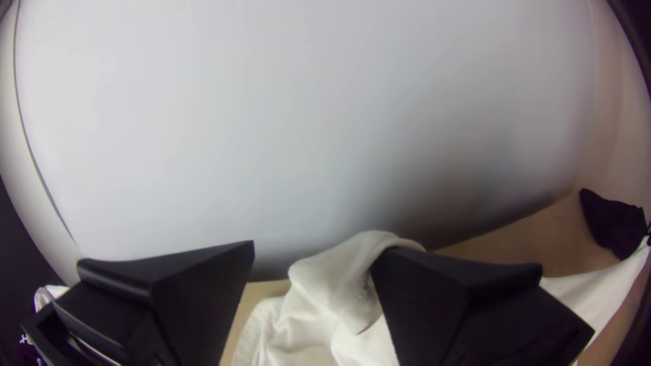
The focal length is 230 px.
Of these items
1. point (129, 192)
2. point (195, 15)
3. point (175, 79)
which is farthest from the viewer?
point (129, 192)

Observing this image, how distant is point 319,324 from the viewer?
8.75 inches

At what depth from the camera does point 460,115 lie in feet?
1.04

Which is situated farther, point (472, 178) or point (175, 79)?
point (472, 178)

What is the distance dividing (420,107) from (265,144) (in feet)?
0.78

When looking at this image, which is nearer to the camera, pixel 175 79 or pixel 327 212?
pixel 175 79

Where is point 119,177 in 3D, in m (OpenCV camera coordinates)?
(-0.354, -0.019, 0.331)

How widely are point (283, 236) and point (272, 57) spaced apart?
0.955 feet

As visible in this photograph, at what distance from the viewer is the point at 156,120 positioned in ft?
0.95

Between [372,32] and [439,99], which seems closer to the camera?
[372,32]

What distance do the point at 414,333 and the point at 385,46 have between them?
32.0cm

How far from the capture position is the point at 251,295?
288mm

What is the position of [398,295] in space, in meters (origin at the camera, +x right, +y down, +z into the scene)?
(0.035, 0.043, 0.081)

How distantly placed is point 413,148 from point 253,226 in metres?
0.30

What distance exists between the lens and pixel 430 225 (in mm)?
422

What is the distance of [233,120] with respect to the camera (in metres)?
0.30

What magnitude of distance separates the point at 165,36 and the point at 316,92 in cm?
23.4

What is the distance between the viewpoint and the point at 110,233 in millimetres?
401

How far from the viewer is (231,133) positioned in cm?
31.3

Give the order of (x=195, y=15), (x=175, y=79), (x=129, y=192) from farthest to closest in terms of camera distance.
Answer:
(x=129, y=192) → (x=175, y=79) → (x=195, y=15)

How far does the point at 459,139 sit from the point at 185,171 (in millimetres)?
462

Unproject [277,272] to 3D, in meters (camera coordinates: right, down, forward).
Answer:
(-0.066, 0.175, 0.455)

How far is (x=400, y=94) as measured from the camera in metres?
0.30
